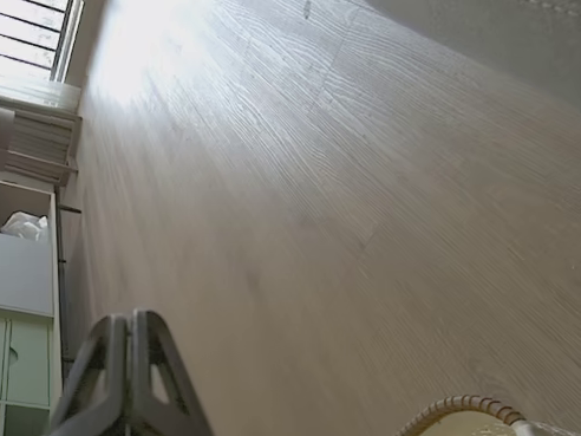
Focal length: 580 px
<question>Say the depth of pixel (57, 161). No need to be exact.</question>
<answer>325 cm, roughly.</answer>
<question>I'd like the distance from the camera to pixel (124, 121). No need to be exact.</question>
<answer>I'd estimate 226 cm.</answer>
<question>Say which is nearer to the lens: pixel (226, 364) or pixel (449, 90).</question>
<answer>Pixel (449, 90) is closer.</answer>
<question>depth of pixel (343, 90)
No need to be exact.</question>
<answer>Its depth is about 97 cm.</answer>
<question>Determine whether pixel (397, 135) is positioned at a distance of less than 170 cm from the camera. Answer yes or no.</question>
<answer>yes</answer>
